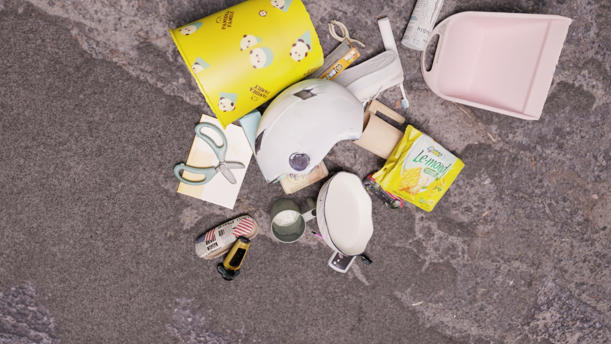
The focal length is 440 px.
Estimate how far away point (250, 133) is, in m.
1.01
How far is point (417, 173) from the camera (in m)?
1.03
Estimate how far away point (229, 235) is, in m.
1.05
